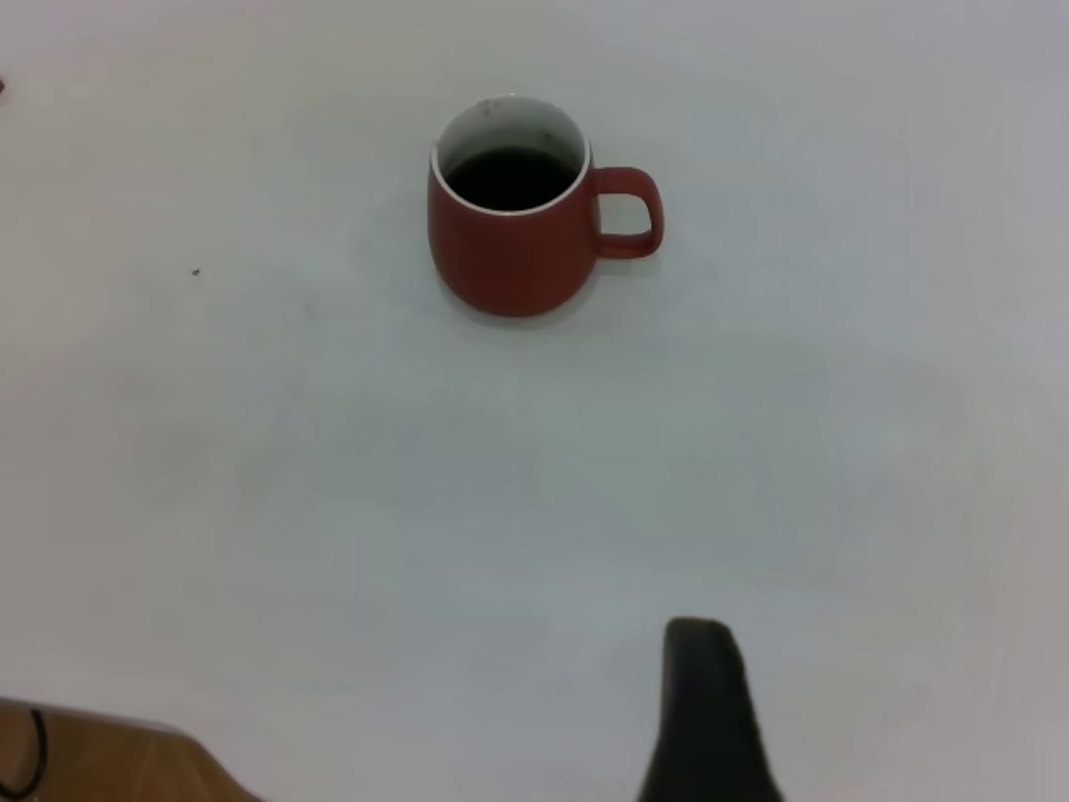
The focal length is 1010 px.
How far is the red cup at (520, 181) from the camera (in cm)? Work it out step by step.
Real size ≈ 11.1 cm
Edge pixels: (477, 104), (580, 287)
Size in the image = √((580 - 477)² + (287 - 104)²) = 210 px
Distance = focal length × real size / size in the image = 1010 × 11.1 / 210 = 53.4 cm
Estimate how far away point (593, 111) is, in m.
0.653
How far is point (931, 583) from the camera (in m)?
0.502
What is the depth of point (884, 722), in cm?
47.0
